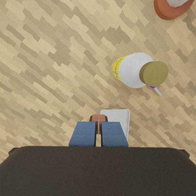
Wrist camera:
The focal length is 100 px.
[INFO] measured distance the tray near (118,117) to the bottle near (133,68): 23.3 centimetres
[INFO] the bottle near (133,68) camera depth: 15.1 centimetres
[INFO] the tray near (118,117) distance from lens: 35.5 centimetres
